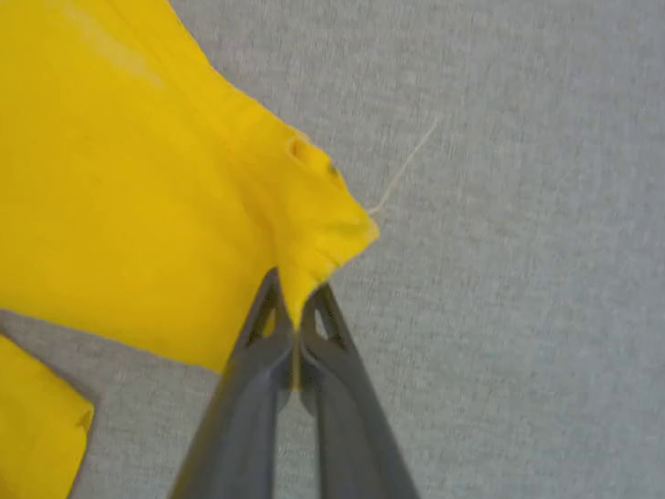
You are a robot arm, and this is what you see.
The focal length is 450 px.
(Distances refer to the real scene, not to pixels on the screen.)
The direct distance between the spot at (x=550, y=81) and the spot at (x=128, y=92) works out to 15 cm.
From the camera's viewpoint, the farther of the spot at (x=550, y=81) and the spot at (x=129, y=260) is the spot at (x=550, y=81).
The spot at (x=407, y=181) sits 16 cm from the camera.
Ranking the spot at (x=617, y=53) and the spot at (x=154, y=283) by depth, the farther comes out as the spot at (x=617, y=53).
